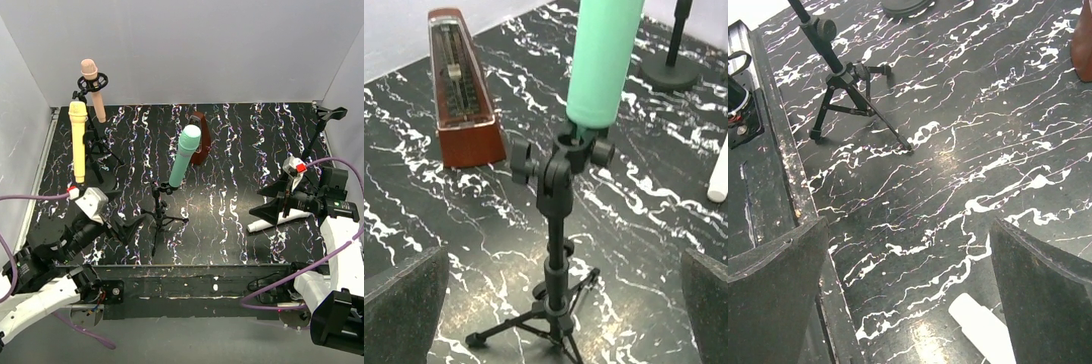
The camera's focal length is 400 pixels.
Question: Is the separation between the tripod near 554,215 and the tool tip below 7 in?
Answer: Yes.

